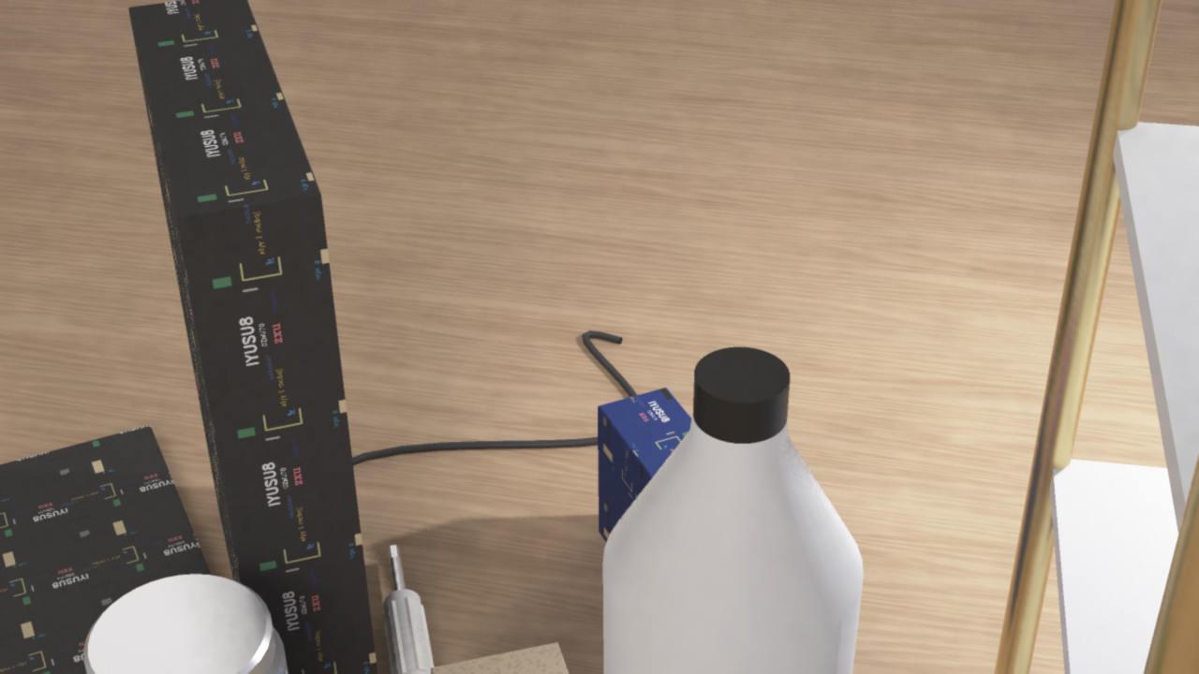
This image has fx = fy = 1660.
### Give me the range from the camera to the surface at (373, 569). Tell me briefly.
About 903 millimeters from the camera.

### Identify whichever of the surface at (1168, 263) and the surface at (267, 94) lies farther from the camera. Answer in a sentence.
The surface at (267, 94) is the more distant one.

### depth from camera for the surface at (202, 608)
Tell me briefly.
Roughly 673 millimeters from the viewpoint.

